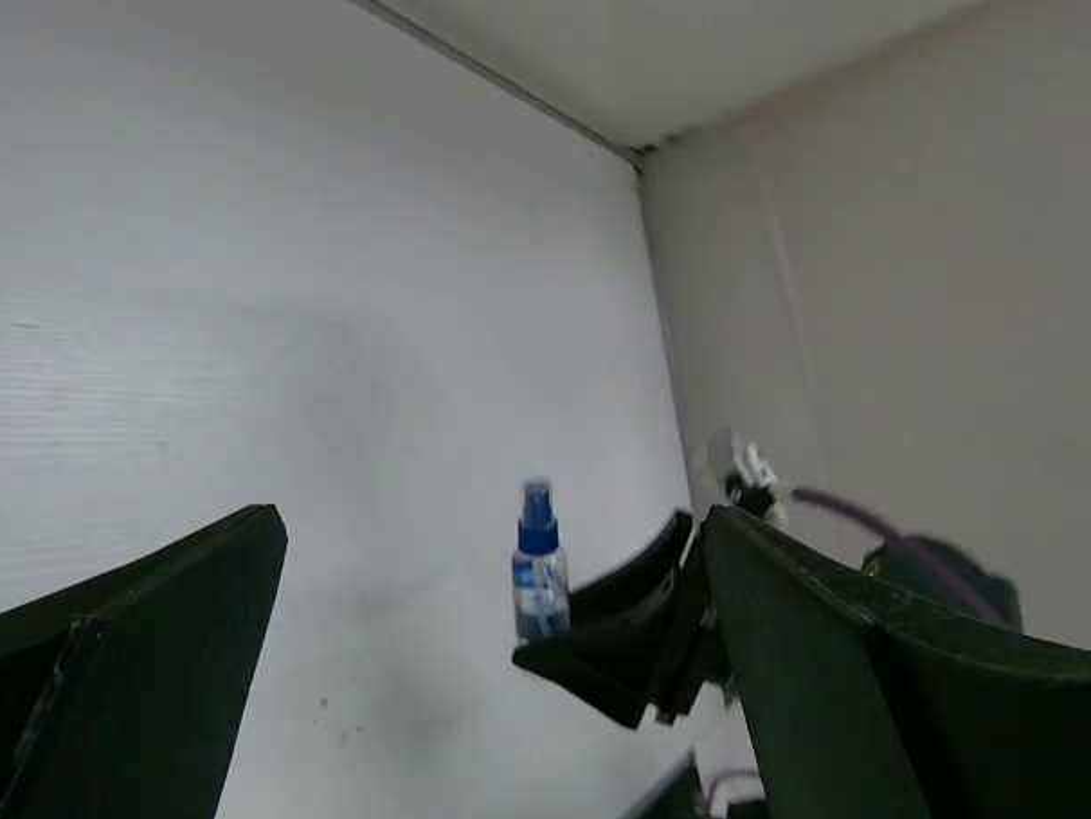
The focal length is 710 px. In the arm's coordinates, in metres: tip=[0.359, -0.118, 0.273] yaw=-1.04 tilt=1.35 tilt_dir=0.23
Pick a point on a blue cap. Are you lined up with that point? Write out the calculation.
Blue cap: pixel (537, 526)
Going straight down, the gripper lands at: (36, 596)
Error right in the picture ≈ 0.202 m
Error up in the picture ≈ 0.046 m
Picture right, in the arm's axes = (cos(yaw), sin(yaw)) = (cos(-1.04), sin(-1.04)) = (0.506, -0.862)
Picture up, in the arm's axes = (-sin(yaw), cos(yaw)) = (0.862, 0.506)
Move = error right · picture right + error up · picture up = 0.202 · (0.506, -0.862) + 0.046 · (0.862, 0.506) = (0.142, -0.151) m
Target = tip + move = (0.359, -0.118) + (0.142, -0.151) = (0.501, -0.269) m
Distance to move = √(0.142² + (-0.151)²) = 0.207 m
Lined up (within 0.02 m)? 0.207 ≥ 0.02, so no
